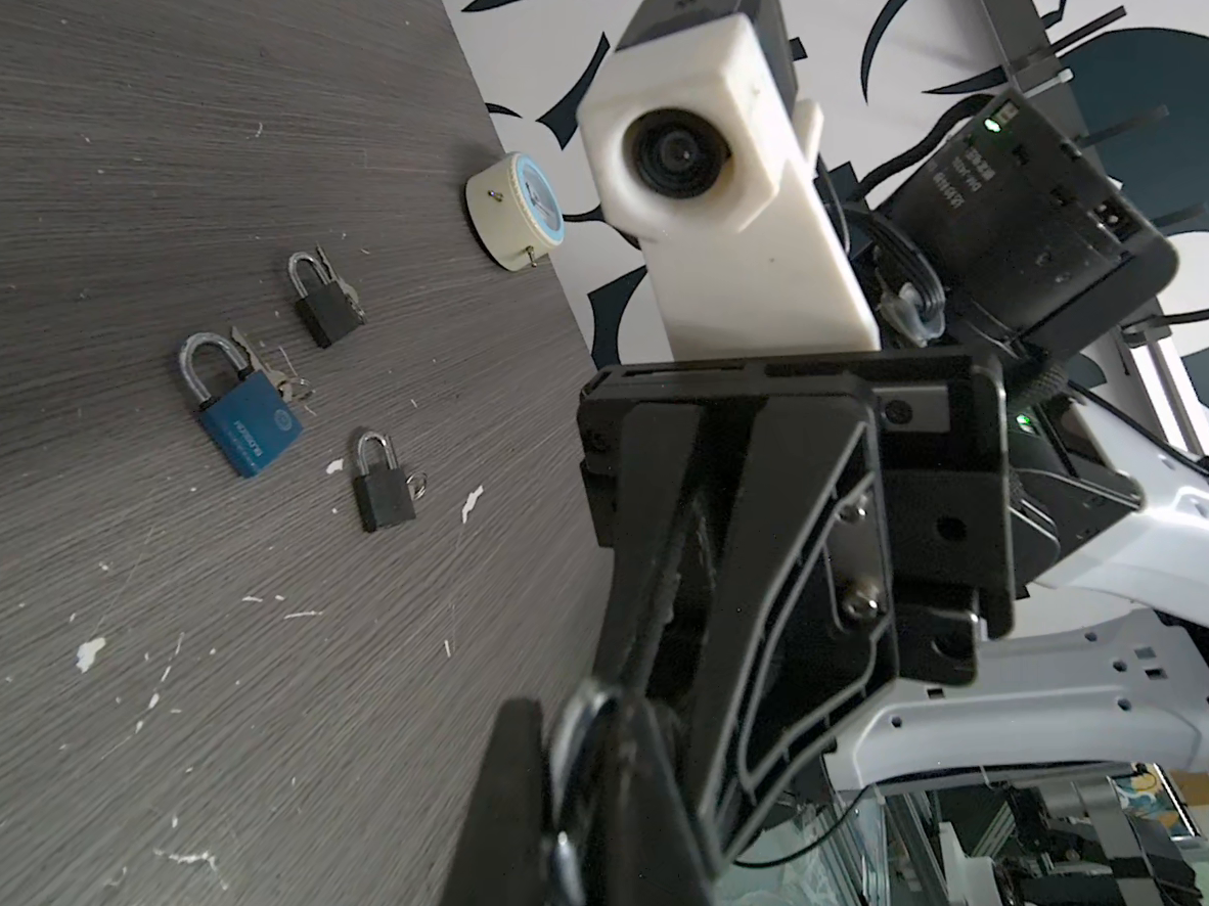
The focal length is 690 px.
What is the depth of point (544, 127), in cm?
75.0
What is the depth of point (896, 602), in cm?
15.3
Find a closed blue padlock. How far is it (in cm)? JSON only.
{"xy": [247, 418], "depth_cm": 30.8}
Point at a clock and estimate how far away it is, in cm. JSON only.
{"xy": [507, 214], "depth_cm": 56.2}
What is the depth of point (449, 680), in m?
0.376
